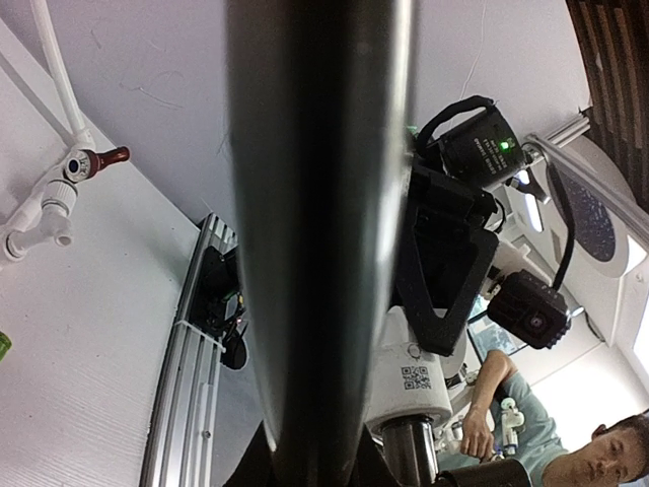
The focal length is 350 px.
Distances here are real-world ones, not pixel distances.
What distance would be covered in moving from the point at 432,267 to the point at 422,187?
0.043 m

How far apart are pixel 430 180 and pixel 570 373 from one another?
5.113 metres

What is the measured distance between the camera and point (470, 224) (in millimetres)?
170

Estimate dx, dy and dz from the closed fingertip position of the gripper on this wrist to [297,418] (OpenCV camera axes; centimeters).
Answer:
(-0.3, -2.5, -4.7)

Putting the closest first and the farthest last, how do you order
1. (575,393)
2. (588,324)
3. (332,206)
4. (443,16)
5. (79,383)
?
(332,206), (79,383), (443,16), (575,393), (588,324)

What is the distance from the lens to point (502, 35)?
0.541 m

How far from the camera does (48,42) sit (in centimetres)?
36.2

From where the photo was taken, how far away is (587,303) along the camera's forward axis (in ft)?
12.168

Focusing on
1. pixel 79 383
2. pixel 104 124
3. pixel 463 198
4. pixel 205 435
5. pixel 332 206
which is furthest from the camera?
pixel 104 124

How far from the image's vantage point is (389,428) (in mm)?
116

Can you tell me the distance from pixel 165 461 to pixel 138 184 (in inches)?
19.24

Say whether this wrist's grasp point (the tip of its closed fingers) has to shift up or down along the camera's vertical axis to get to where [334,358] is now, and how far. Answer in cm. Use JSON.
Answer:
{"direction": "up", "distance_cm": 3.6}

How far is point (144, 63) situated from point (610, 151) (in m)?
3.009

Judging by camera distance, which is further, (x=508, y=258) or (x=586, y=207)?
(x=586, y=207)

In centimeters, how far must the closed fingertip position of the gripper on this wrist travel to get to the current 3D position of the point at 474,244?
11.5

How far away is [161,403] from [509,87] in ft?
2.791

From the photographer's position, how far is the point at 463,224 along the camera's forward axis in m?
0.167

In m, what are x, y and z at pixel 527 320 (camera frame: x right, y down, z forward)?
(0.134, 0.052, 0.186)

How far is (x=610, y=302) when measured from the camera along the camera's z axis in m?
3.027

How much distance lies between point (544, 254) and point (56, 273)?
5761mm

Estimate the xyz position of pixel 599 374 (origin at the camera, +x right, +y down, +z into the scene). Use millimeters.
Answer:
(3772, 1825, 3251)

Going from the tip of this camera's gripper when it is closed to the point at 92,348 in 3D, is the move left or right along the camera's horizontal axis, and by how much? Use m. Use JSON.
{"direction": "left", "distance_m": 0.280}

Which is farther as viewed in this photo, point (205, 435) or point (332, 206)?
point (205, 435)

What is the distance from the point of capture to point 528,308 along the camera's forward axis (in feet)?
0.604

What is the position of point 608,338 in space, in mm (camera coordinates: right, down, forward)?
(3940, 1357, 3338)

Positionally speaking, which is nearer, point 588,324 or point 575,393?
point 575,393

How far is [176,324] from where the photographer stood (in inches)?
20.18
